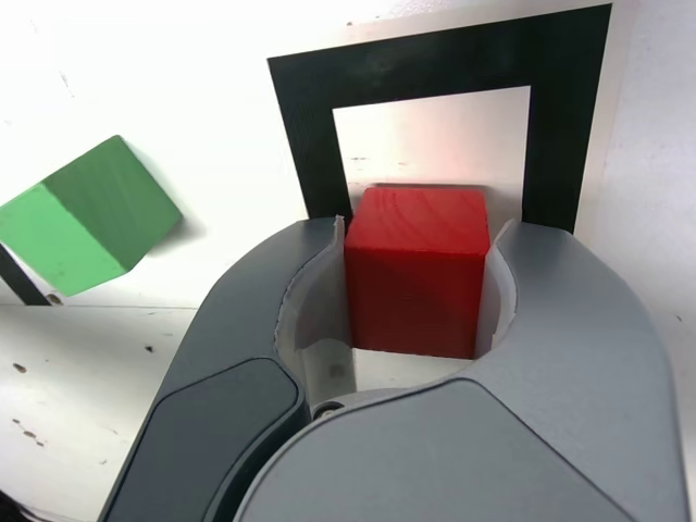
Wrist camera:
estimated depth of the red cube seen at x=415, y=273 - 11.3cm
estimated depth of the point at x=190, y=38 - 13.6cm
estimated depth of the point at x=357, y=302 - 12.2cm
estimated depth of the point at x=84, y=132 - 16.5cm
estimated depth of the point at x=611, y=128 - 12.8cm
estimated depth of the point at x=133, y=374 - 27.3cm
